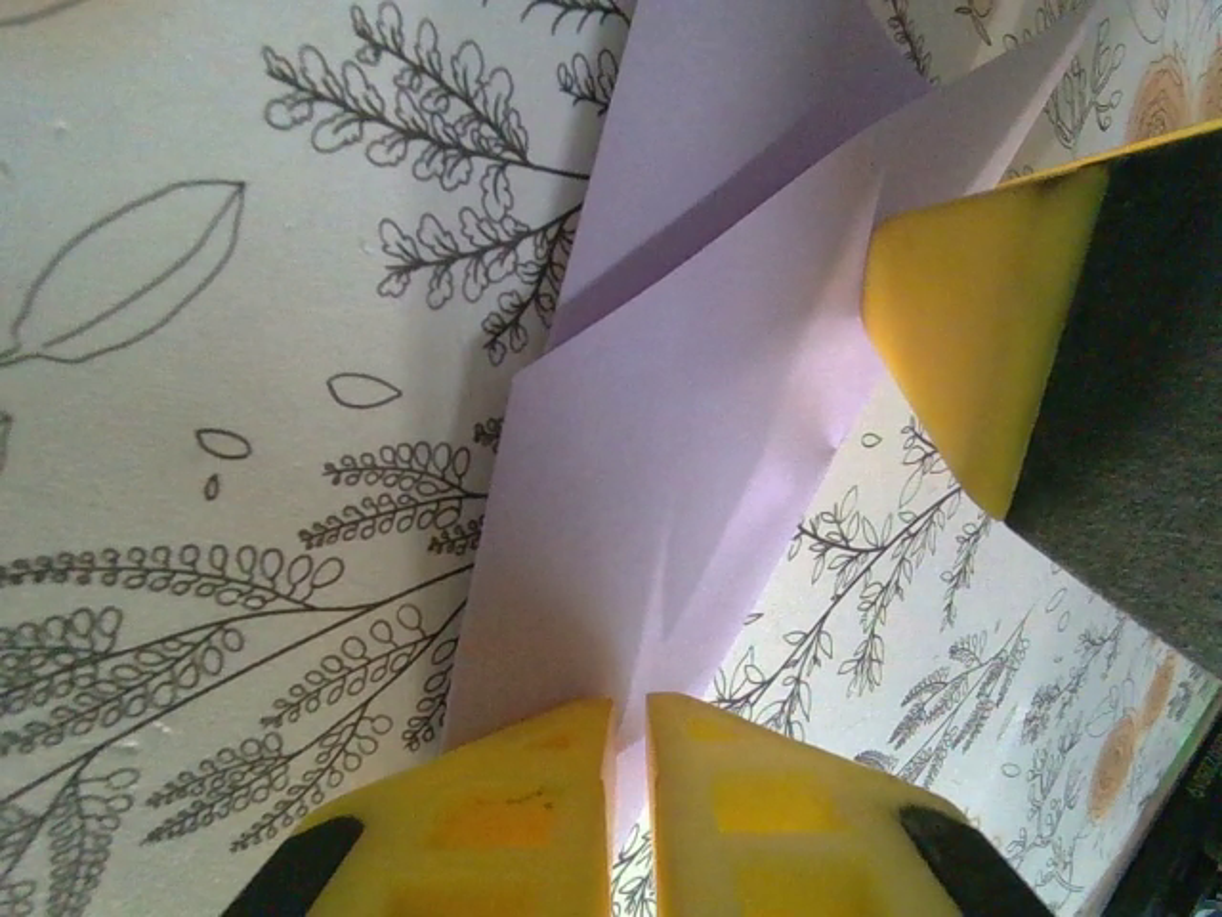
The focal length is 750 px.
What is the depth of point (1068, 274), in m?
0.068
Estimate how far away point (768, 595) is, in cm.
11.7
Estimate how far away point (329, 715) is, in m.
0.076
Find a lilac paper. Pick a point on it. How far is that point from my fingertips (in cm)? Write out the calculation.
Where the fingertips would meet: pixel (631, 732), depth ≈ 9.4 cm
Lilac paper: pixel (736, 94), depth ≈ 9.1 cm
Forward = object depth − fingertip depth = 9.1 − 9.4 = -0.3 cm
Right of the fingertips ≈ 1.3 cm
Down from the fingertips ≈ -7.9 cm
Straight-line distance = √(forward² + right² + down²) = √((-0.3)² + 1.3² + (-7.9)²) = 8.0 cm
